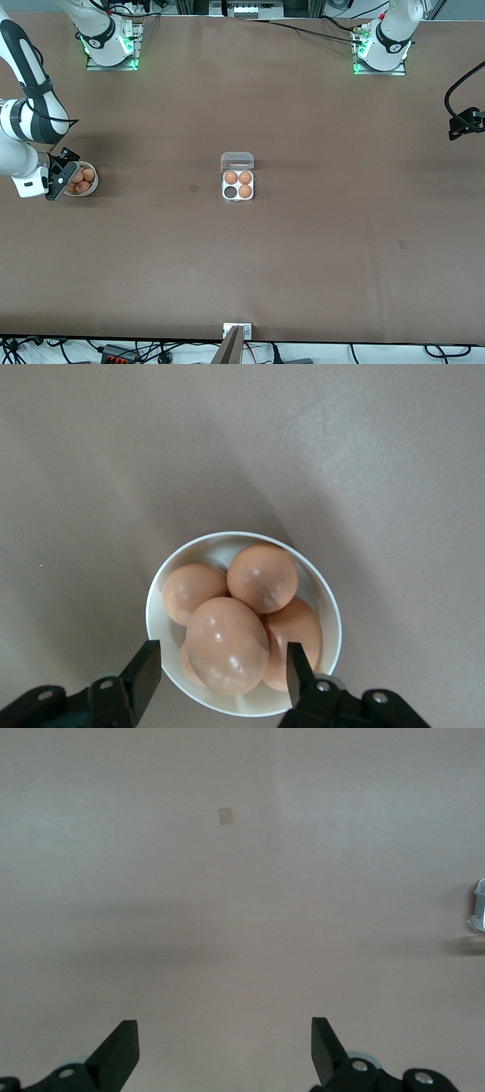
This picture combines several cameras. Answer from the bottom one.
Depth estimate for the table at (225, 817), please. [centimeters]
54.0 cm
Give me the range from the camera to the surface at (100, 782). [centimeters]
52.9 cm
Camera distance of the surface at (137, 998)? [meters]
0.607 m
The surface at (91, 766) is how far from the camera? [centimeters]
52.4 cm
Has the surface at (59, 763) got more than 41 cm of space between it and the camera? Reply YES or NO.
YES
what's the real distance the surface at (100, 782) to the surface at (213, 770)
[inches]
8.1 in
